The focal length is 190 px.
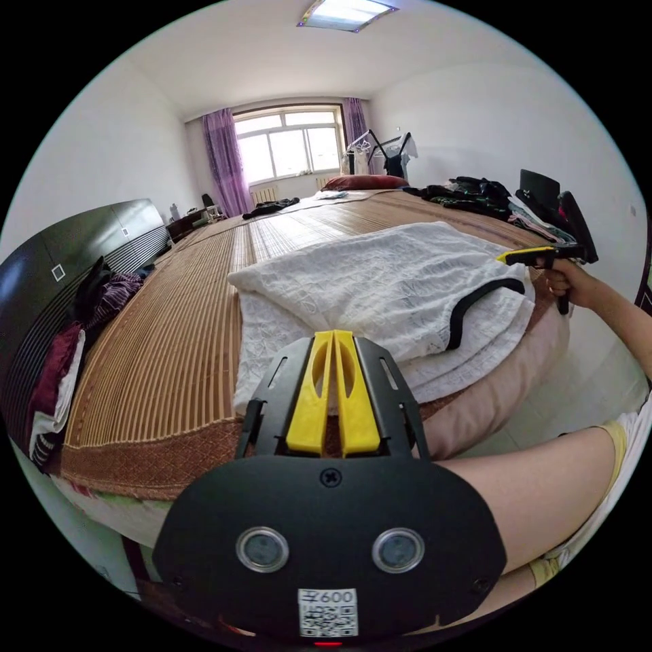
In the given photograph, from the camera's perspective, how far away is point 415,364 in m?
0.205

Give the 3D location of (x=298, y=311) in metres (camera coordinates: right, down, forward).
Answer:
(-0.049, -0.032, 0.291)

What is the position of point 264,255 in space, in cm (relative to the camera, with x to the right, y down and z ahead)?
(-21.7, -25.0, 57.9)

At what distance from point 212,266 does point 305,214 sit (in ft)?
2.222

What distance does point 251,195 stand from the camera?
161.00 inches

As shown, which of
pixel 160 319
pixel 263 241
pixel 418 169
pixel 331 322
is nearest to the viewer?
pixel 331 322

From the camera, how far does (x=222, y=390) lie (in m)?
0.217

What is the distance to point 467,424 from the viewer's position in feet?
0.527

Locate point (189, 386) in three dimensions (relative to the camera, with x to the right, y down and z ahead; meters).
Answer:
(-0.204, 0.077, 0.225)

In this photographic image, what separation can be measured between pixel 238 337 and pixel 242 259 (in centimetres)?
42.7

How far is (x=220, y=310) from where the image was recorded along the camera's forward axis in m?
0.360

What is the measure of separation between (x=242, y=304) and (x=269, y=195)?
5.529m

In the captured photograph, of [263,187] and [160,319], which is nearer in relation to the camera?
[160,319]

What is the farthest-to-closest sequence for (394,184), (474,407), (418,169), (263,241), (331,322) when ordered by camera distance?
(418,169) > (394,184) > (263,241) > (331,322) > (474,407)

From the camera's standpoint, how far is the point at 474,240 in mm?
458

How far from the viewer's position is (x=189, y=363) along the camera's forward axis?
258mm

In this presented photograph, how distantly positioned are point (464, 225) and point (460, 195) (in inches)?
19.40

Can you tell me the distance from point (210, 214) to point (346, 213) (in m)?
2.761

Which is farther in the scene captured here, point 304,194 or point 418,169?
point 304,194

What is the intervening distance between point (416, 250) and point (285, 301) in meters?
0.331

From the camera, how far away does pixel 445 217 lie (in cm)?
71.7

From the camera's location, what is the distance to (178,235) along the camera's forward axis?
2.010m

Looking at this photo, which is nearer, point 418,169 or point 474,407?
point 474,407
